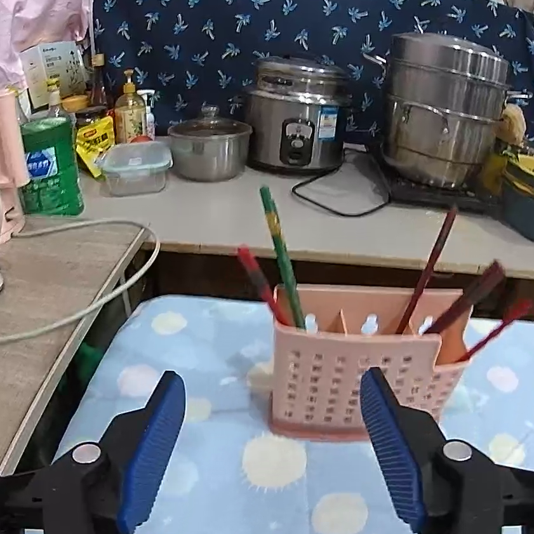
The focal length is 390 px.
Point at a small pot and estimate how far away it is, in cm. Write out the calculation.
Location: (207, 146)
Opposite edges: (168, 136), (248, 150)
Size in pixels = √((248 − 168)² + (150 − 136)²) = 81 px
Real size ≈ 17.8 cm
Distance = focal length × real size / size in pixels = 390 × 17.8 / 81 = 85.7 cm
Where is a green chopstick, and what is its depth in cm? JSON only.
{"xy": [288, 275], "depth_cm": 32.2}
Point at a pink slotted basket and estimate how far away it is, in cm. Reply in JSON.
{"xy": [320, 367], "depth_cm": 31.8}
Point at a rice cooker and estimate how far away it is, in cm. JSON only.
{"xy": [299, 100], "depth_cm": 77.2}
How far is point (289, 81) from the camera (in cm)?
76.4
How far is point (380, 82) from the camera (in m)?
1.00
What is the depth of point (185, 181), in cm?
83.5
